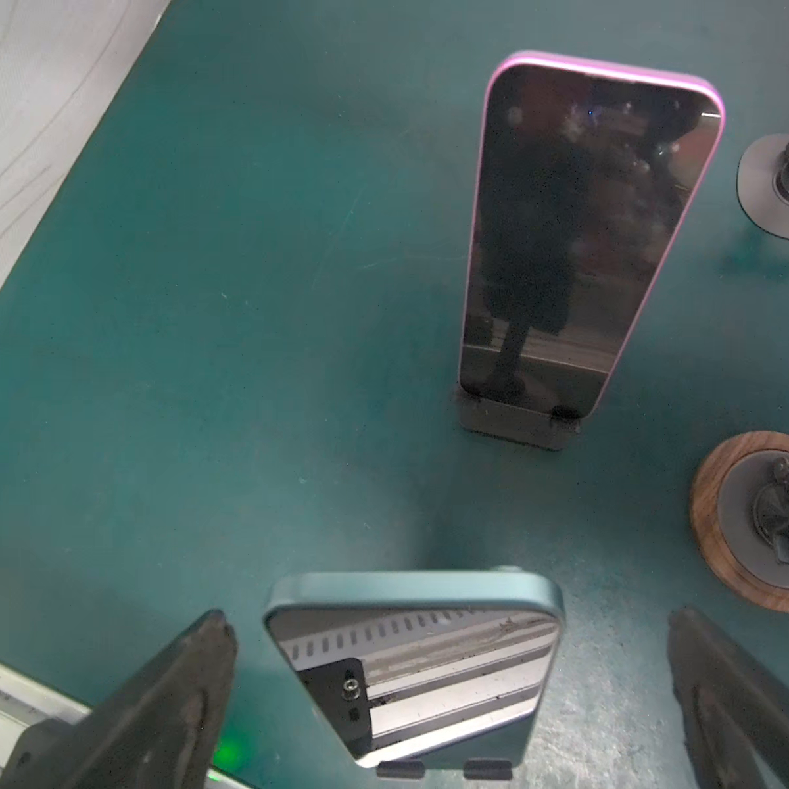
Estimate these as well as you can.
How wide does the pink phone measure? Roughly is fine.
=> Roughly 7 cm
